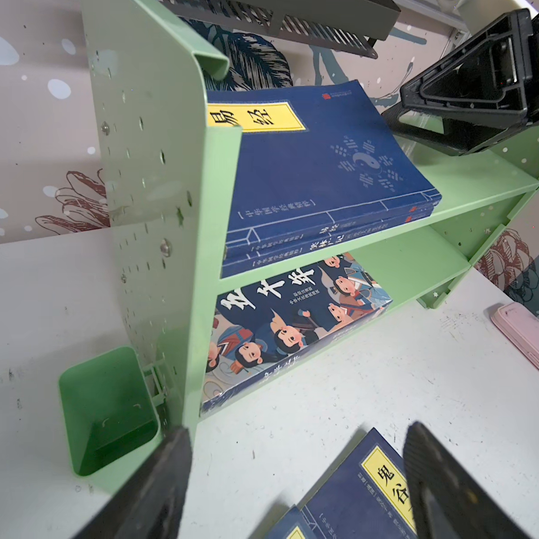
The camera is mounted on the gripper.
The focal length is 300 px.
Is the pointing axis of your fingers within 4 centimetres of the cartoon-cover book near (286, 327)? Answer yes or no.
No
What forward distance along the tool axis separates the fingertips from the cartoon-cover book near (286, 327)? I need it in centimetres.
17.2
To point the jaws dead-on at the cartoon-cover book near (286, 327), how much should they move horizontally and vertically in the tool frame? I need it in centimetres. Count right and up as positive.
-0.6, -9.4
